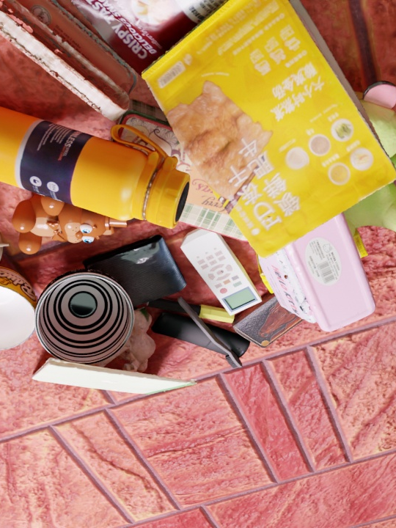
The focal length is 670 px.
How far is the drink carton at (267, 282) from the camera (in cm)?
86.7
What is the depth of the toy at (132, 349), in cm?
92.5
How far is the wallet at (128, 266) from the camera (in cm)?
88.2
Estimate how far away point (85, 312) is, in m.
0.818
